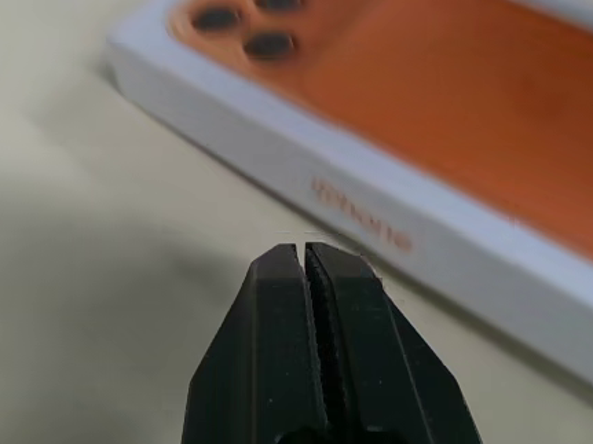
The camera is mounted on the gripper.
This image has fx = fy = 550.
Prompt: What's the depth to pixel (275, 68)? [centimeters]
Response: about 13.3 cm

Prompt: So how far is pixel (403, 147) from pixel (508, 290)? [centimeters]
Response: about 3.7 cm

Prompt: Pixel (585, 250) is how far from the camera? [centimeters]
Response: about 11.1 cm

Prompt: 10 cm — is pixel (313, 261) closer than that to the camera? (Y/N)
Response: Y

